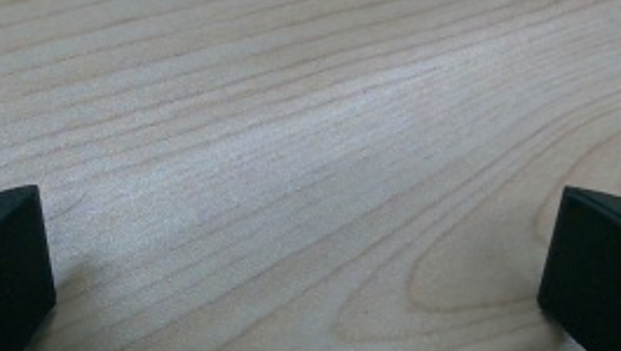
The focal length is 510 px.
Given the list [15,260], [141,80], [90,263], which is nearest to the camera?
[15,260]

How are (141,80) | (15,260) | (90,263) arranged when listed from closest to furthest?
1. (15,260)
2. (90,263)
3. (141,80)

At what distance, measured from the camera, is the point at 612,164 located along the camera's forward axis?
0.396 feet

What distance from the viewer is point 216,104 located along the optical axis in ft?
0.382

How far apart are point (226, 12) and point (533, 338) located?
101 millimetres

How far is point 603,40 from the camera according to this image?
0.452 feet

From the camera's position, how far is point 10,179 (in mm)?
102

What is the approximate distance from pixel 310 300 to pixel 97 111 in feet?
0.210

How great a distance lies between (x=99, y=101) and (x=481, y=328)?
0.094 metres

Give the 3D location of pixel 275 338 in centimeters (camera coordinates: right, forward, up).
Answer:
(-0.7, 9.4, -3.1)

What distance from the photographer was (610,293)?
3.08 inches

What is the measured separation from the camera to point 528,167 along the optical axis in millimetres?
118

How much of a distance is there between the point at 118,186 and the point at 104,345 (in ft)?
0.109

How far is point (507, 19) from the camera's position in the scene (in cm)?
13.8

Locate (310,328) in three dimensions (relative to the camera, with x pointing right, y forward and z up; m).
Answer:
(0.000, 0.095, -0.029)

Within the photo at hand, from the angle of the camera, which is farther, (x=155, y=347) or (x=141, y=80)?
(x=141, y=80)

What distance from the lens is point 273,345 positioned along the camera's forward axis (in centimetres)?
9.3

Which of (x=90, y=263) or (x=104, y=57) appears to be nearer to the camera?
(x=90, y=263)

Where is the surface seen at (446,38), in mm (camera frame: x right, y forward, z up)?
(33, 133, 34)

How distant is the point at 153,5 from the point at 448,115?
78 millimetres

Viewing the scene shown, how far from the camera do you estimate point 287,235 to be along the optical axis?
104 mm

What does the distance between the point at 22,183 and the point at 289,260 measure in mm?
59

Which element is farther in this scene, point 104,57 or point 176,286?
point 104,57
